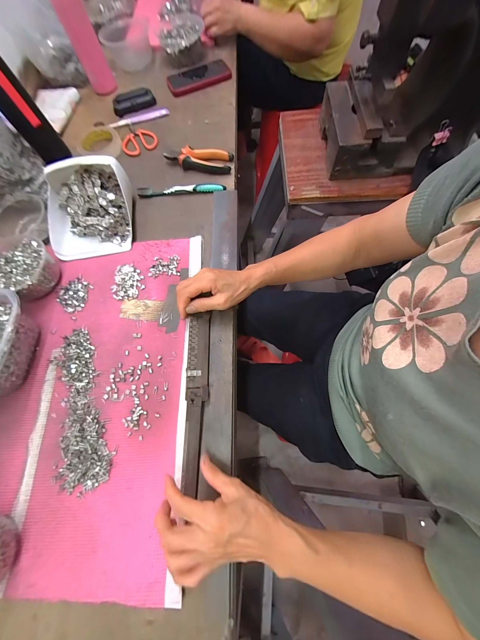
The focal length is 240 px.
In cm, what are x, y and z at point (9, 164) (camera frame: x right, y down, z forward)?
(-43.8, -29.4, 45.3)

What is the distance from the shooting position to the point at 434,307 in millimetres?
231

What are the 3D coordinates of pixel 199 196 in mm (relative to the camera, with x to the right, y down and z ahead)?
(-87, -263, 512)

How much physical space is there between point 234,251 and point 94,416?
0.355 m

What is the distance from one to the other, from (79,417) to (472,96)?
0.854 metres

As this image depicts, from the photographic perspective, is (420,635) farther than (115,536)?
No

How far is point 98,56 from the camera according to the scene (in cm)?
62.0

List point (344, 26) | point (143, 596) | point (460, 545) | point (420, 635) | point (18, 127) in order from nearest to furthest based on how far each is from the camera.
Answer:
point (460, 545) < point (420, 635) < point (143, 596) < point (18, 127) < point (344, 26)

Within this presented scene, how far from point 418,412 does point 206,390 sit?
10.24 inches

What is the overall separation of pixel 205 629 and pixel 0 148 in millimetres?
808

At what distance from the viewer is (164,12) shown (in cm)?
75.0

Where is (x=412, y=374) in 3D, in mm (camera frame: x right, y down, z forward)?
(178, 57, 248)

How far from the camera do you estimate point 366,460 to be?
1.315 ft

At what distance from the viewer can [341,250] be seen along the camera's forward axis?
1.258 ft

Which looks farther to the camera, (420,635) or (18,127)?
(18,127)

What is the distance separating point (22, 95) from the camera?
0.448m

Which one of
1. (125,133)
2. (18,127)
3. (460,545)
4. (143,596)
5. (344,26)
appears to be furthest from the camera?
(344,26)

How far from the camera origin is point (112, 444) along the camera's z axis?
0.346 meters

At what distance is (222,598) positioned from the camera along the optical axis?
0.976ft

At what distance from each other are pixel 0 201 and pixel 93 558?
63.1cm

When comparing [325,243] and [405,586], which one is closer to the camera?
[405,586]

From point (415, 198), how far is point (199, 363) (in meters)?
0.360

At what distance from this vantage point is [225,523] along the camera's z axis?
0.837 feet
